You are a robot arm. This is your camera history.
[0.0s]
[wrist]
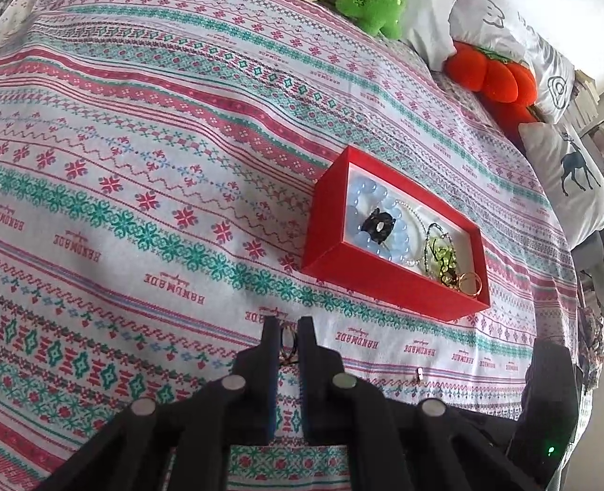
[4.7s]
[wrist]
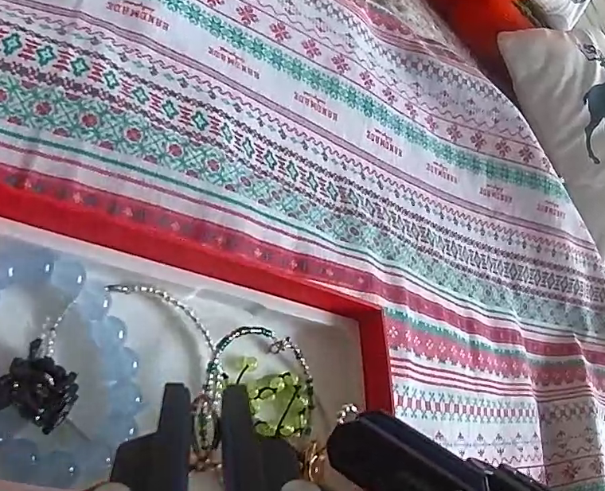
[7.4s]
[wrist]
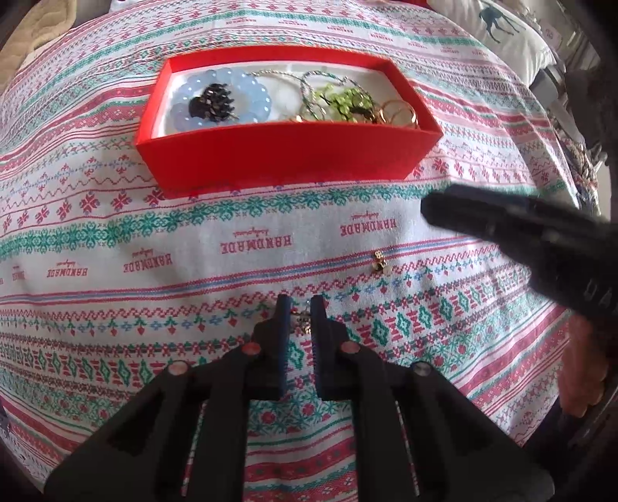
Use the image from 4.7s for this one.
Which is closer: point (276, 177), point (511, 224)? point (276, 177)
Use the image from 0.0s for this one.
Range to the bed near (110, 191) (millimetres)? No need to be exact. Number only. 153
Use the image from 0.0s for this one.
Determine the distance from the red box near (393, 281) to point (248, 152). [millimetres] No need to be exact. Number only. 154
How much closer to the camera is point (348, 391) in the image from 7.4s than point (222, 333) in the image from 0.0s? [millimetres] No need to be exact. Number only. 103
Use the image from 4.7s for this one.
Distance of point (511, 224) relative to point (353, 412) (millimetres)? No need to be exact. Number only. 321
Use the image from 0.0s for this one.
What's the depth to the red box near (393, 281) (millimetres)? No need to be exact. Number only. 205
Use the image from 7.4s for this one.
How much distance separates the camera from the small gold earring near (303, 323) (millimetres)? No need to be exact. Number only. 126
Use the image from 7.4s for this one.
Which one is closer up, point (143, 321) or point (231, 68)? point (143, 321)
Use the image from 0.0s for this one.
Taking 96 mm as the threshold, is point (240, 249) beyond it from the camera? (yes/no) yes
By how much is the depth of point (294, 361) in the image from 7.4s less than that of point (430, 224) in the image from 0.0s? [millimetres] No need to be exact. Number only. 142
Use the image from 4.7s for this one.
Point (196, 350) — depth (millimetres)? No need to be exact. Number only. 165
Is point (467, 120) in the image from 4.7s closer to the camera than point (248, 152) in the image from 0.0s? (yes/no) no
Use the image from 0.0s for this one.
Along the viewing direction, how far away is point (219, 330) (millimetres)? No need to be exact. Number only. 168
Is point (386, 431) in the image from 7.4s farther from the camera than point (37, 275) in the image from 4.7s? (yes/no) no
